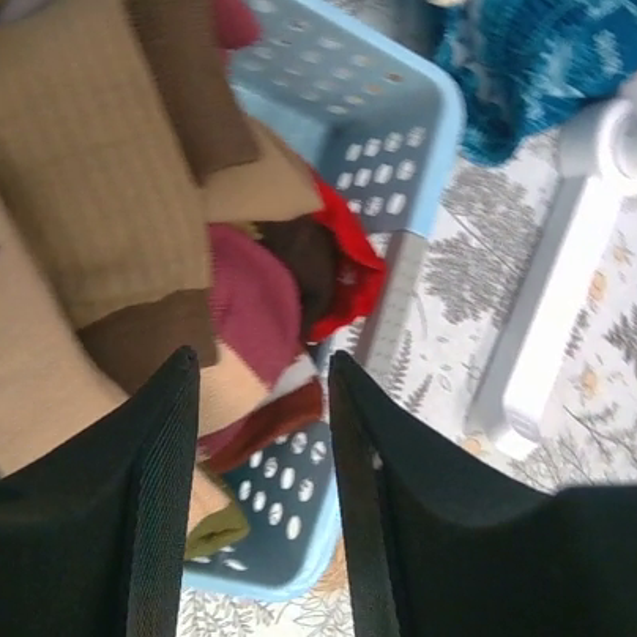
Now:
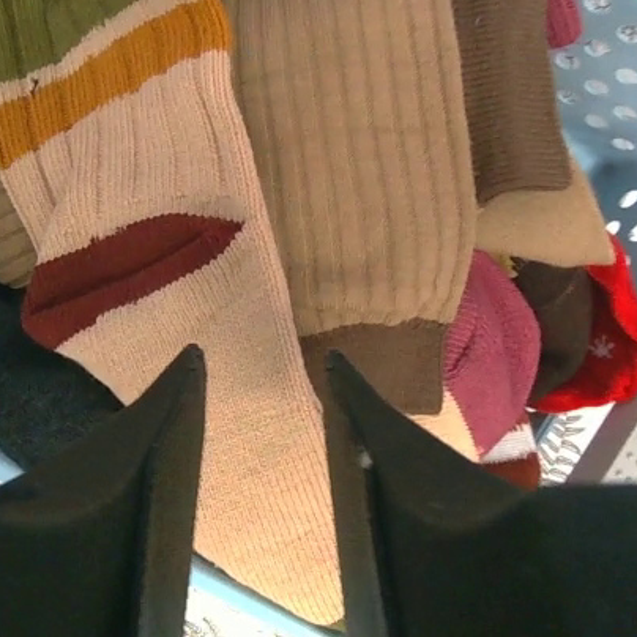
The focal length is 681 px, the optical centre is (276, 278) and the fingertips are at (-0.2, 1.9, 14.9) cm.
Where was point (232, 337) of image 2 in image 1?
[14, 343]
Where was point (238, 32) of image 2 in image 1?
out of view
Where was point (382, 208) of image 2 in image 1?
[119, 209]
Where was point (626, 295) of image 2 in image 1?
[350, 231]
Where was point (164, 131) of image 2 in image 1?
out of view
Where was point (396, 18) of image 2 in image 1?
[90, 54]
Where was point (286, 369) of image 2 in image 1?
[66, 357]
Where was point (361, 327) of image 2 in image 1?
[130, 308]
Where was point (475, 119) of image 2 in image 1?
[178, 120]
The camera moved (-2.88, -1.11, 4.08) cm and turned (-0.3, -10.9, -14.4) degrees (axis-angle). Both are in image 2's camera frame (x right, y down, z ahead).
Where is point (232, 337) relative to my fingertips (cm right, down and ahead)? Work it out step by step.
Match in image 1: (14, 343)
Lens distortion: small
Corrected for the turn = (14, 343) rotated by (0.3, 10.9, 14.4) degrees = (146, 288)
Parallax in x = 146 - 232 = -86 px
Pixels from centre = 146 - 276 = -130 px
Depth = (focal length · move right - pixels from centre · move ahead) / parallax = (681 · (-2.88) - (-130) · 4.08) / (-86) = (-1961.28 - (-530.4)) / (-86) = -1430.88 / (-86) = 16.6 cm
Right of the camera = (x - centre x) · depth / focal length = (232 - 276) · 16.6 / 681 = -1.1 cm
Down from the camera = (y - centre y) · depth / focal length = (337 - 278) · 16.6 / 681 = 1.4 cm
From the fingertips = (right, down, depth) - fingertips = (-1.1, 1.4, 16.6) - (-0.2, 1.9, 14.9) = (-0.9, -0.5, 1.7) cm
Is that point where the fingertips would close? maybe
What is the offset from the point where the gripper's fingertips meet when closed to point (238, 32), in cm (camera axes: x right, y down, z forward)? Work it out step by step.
Match in image 1: out of view, so can't triangulate
Depth ≈ 17.5 cm
Right of the camera = (x - centre x) · depth / focal length = (238 - 276) · 17.5 / 681 = -1.0 cm
Down from the camera = (y - centre y) · depth / focal length = (32 - 278) · 17.5 / 681 = -6.3 cm
From the fingertips = (right, down, depth) - fingertips = (-1.0, -6.3, 17.5) - (-0.2, 1.9, 14.9) = (-0.8, -8.2, 2.6) cm
Is that point where the fingertips would close? no
